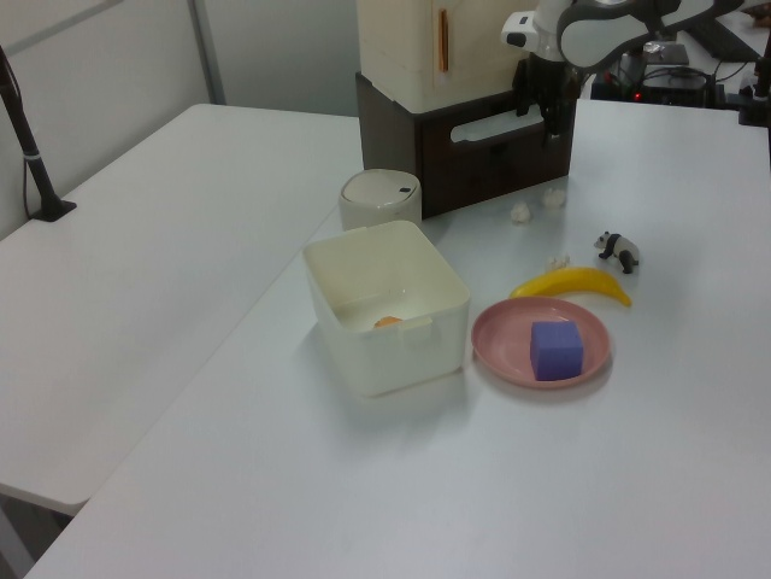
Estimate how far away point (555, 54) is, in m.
1.157
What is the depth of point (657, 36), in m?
0.966
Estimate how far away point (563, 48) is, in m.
1.043
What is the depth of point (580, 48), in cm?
101.8
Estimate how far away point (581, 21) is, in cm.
100.3
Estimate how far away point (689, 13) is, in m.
0.927
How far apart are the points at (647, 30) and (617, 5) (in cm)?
5.4
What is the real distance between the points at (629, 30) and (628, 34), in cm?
0.5
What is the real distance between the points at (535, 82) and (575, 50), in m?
0.193
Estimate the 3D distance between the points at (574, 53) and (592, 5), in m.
0.066
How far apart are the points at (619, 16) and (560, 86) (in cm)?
24.3
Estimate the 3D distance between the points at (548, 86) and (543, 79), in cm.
1.6
